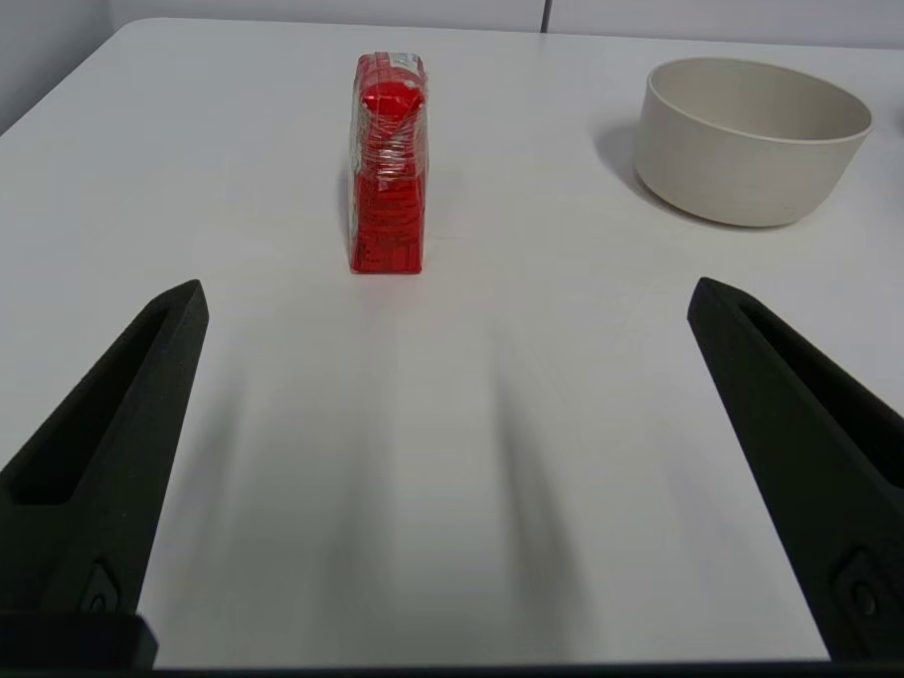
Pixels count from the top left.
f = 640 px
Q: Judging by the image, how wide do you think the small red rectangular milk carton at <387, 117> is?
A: 3.2 cm.
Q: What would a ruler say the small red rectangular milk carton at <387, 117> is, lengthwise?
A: 9.5 cm.
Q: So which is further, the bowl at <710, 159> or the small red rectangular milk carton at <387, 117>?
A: The bowl.
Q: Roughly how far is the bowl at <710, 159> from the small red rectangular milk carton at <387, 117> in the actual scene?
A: 17.5 cm.
